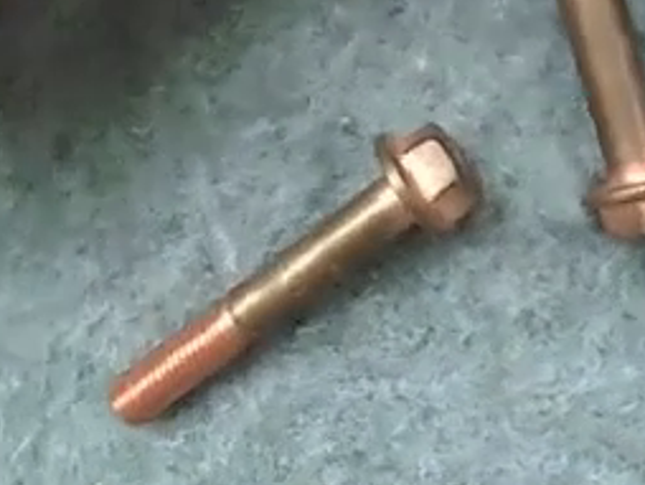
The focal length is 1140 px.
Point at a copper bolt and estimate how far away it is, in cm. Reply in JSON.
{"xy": [425, 189], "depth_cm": 17.3}
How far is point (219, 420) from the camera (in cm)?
20.6
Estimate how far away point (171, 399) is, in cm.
20.3
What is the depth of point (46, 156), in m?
0.195
